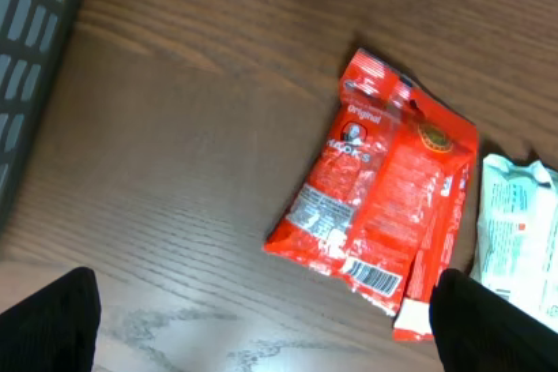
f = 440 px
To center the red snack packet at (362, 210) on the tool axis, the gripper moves 72mm to the right and 112mm down.
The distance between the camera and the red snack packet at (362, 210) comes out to 313mm.
